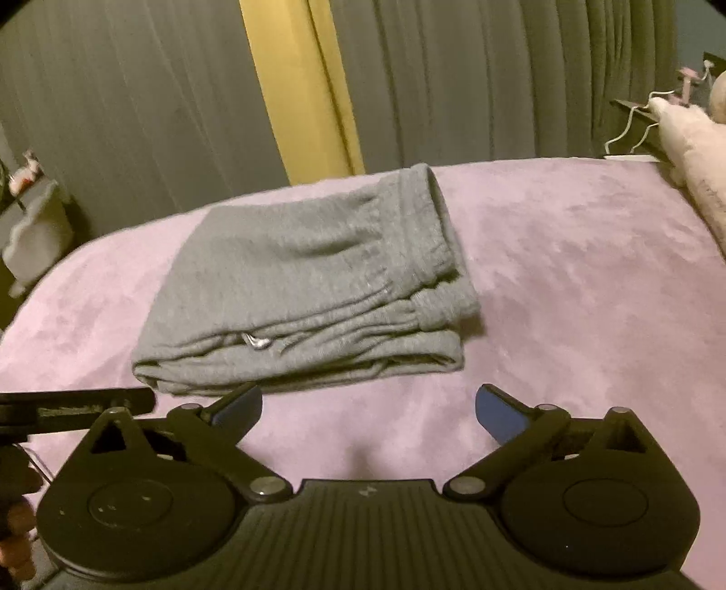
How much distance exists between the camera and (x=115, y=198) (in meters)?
1.247

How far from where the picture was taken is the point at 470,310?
0.249 meters

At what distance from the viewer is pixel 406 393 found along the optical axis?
0.872 ft

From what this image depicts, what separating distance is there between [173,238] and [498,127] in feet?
3.682

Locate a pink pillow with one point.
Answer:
(694, 150)

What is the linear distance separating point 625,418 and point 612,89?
1465 mm

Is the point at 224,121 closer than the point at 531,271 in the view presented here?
No

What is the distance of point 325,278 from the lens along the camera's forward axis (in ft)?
0.981

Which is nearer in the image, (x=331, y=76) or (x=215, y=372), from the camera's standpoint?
(x=215, y=372)

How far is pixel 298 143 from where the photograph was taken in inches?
43.70

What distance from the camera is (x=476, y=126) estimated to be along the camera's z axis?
1.063m

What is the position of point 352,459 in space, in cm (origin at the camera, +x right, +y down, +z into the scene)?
(-1.2, 11.2, 23.4)

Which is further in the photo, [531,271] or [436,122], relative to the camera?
[436,122]

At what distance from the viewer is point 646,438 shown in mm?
61

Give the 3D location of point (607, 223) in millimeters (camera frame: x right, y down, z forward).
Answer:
(323, -116, 366)

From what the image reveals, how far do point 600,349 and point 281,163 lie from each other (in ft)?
4.029

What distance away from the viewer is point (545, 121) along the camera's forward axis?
39.61 inches

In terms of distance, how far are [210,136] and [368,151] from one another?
0.625 meters
